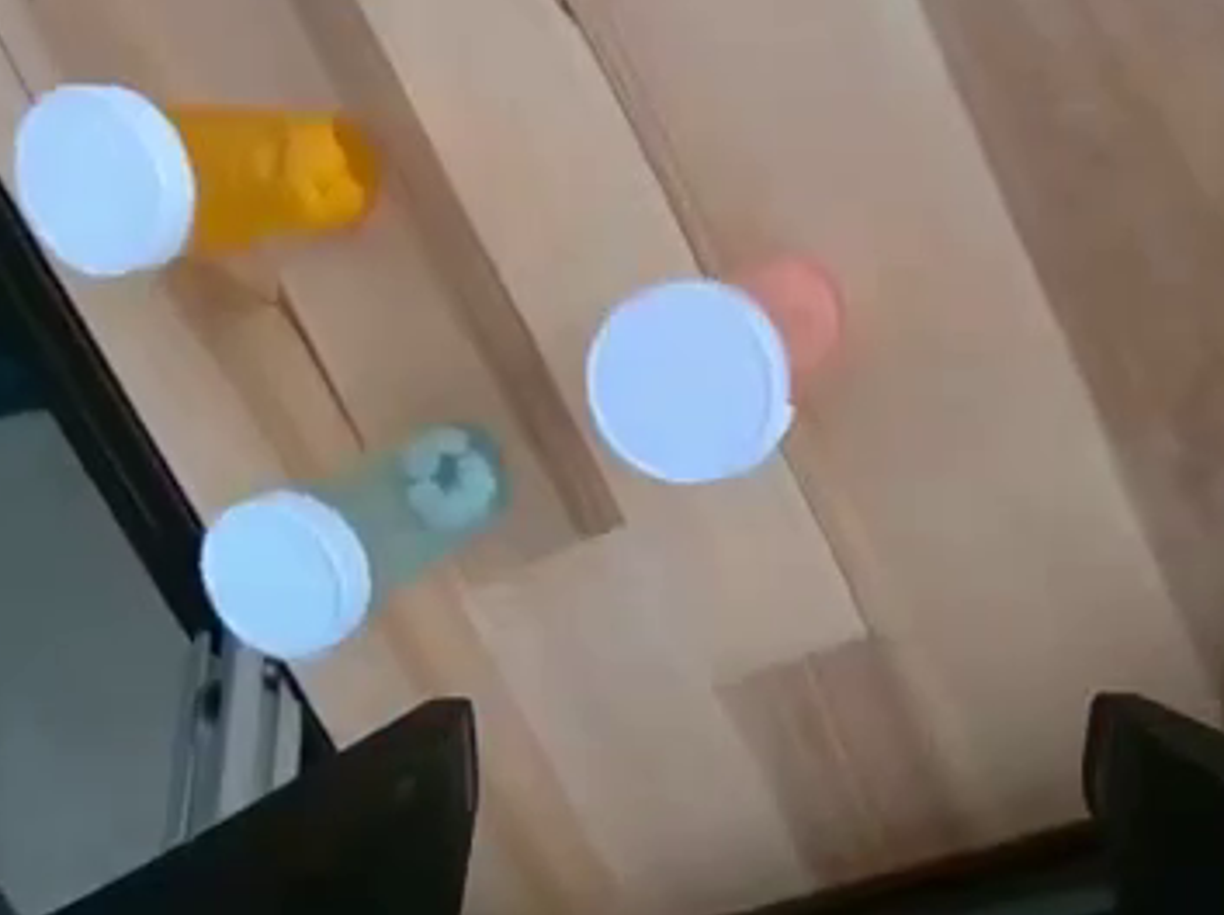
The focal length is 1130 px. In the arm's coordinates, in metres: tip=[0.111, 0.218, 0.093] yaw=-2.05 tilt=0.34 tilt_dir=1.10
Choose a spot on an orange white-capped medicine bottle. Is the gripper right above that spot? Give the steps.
Orange white-capped medicine bottle: at (154, 181)
Spot straight below the gripper: (947, 451)
Gap right in the picture ≈ -0.105 m
Gap up in the picture ≈ 0.048 m
Picture right, in the arm's axes = (cos(yaw), sin(yaw)) = (cos(-2.05), sin(-2.05)) = (-0.461, -0.887)
Picture up, in the arm's axes = (-sin(yaw), cos(yaw)) = (0.887, -0.461)
Move = gap right · picture right + gap up · picture up = -0.105 · (-0.461, -0.887) + 0.048 · (0.887, -0.461) = (0.091, 0.071) m
New position = tip + move = (0.111, 0.218) + (0.091, 0.071) = (0.202, 0.289) m
Length of the move = √(0.091² + 0.071²) = 0.115 m
Lined up (within 0.02 m)? 0.115 ≥ 0.02, so no
